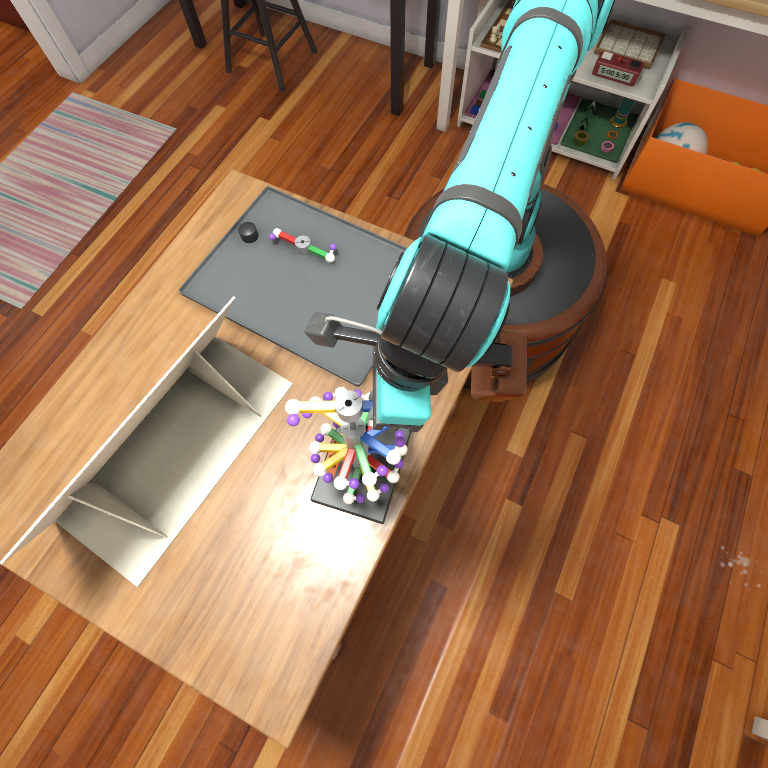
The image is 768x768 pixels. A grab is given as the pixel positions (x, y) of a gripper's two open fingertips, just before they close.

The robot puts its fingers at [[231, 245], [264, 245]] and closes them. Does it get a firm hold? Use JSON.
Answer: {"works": false, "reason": "slips"}

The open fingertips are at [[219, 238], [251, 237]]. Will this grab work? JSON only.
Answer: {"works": false, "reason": "finger_hits_object"}

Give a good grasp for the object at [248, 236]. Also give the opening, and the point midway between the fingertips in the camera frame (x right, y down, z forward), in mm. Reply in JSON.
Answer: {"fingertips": [[237, 239], [262, 230]], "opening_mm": 56, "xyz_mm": [-287, -319, 1052]}

